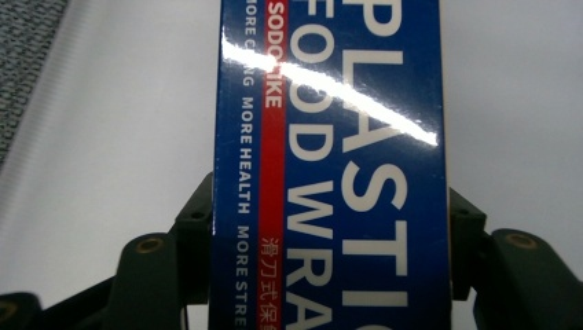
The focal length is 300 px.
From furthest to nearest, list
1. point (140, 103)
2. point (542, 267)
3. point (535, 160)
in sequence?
point (140, 103) > point (535, 160) > point (542, 267)

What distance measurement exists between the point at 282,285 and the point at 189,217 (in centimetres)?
3.0

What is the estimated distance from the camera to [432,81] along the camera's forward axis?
0.072 m

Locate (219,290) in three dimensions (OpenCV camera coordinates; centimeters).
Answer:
(-1.7, 2.9, 6.9)

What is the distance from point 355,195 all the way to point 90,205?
0.506 feet

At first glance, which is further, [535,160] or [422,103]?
[535,160]

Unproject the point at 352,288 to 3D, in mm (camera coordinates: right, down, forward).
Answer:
(14, 28, 68)

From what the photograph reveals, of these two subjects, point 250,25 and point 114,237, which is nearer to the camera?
point 250,25

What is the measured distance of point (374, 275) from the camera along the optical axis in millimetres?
68

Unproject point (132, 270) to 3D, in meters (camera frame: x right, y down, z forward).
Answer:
(-0.033, 0.022, 0.062)

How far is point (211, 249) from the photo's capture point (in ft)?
0.231

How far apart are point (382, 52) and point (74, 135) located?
0.562 ft

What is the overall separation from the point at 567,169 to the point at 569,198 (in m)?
0.014

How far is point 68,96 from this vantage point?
0.169 m

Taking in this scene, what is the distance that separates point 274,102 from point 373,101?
0.94 inches

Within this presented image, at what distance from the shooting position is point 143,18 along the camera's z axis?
16.9 centimetres

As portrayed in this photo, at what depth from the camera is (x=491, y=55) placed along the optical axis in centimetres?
14.6

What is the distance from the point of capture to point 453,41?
0.489 ft

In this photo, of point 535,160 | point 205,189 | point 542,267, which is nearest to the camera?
point 542,267

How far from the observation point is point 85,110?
0.547 feet

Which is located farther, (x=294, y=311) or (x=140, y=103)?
(x=140, y=103)

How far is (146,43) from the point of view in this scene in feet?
0.548

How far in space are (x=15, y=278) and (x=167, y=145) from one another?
109mm
